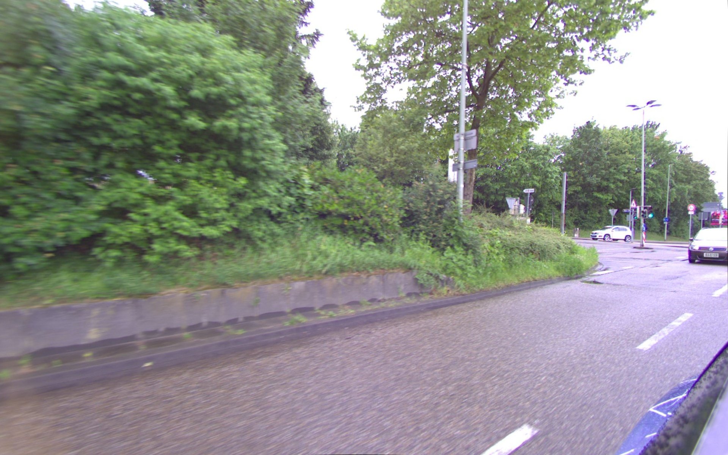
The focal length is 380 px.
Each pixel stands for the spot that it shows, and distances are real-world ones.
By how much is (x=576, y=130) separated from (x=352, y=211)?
57929 mm

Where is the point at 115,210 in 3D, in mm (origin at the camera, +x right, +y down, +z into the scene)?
(-3302, -164, 5097)

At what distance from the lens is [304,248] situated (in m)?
6.53

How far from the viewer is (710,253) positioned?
1664cm

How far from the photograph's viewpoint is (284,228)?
22.9 feet

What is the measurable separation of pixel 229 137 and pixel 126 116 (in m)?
1.16

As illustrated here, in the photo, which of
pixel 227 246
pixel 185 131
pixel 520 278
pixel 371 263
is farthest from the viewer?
pixel 520 278

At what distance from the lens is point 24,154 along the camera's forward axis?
380cm

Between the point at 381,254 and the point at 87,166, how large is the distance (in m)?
4.88

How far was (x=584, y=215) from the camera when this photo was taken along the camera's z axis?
51893 millimetres

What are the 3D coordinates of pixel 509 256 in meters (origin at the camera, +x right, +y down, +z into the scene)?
(4.13, 0.89, 10.38)

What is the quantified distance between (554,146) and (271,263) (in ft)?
177

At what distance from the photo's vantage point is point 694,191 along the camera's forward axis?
182 feet

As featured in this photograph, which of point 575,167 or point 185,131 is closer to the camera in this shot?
point 185,131

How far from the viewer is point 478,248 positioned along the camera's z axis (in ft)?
30.5

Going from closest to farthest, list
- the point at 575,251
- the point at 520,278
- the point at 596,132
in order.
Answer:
the point at 520,278 < the point at 575,251 < the point at 596,132

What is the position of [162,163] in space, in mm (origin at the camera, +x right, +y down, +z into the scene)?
(-2987, -864, 5724)

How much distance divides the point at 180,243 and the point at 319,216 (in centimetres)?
308

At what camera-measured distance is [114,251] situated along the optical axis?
513 cm

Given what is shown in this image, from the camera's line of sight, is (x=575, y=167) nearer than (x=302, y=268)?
No

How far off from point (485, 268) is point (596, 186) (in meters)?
50.7

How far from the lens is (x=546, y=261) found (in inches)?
448
